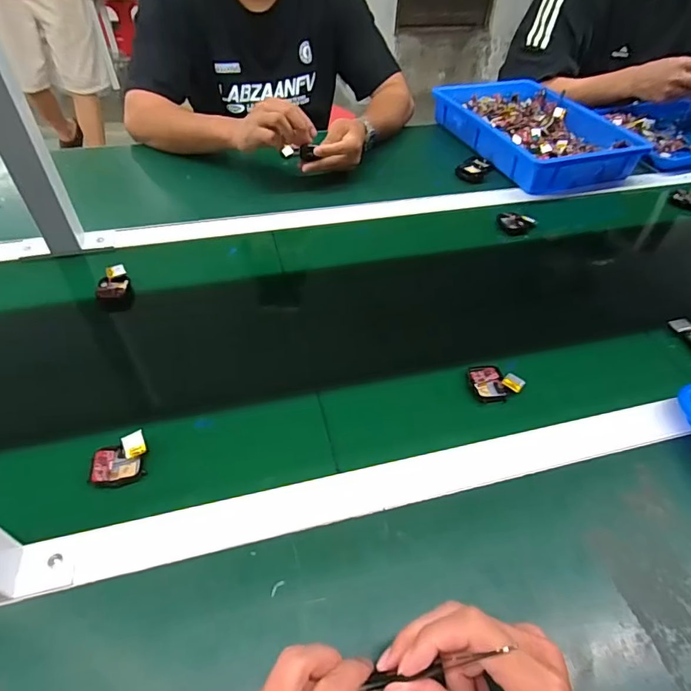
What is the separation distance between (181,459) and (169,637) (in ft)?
0.47

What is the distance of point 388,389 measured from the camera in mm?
492

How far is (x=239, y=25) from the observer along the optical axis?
860 millimetres

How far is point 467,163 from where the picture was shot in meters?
0.83

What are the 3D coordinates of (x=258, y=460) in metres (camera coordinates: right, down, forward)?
(-0.082, 0.108, 0.432)

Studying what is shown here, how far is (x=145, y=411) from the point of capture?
34.35 inches

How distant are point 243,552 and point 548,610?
9.36 inches

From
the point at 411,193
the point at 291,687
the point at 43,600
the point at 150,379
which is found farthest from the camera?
the point at 150,379

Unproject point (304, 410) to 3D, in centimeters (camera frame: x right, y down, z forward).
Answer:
(-4.2, 6.6, 46.7)

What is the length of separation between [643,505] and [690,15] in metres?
1.25

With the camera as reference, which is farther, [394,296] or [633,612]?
[394,296]

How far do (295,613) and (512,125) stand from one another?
911mm

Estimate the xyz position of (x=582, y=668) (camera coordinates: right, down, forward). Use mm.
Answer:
(168, 228, 325)

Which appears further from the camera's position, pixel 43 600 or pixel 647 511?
pixel 647 511

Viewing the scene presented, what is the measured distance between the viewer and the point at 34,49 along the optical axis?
1677 mm

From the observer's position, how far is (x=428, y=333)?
623 millimetres

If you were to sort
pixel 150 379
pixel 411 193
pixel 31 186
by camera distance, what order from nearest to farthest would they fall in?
pixel 31 186, pixel 411 193, pixel 150 379

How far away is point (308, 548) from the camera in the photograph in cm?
36.9

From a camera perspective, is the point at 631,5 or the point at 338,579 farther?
the point at 631,5

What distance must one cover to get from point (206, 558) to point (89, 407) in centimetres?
58.6

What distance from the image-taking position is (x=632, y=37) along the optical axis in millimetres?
1081

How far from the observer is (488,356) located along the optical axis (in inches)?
22.93

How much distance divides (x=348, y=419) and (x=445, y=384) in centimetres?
11.3
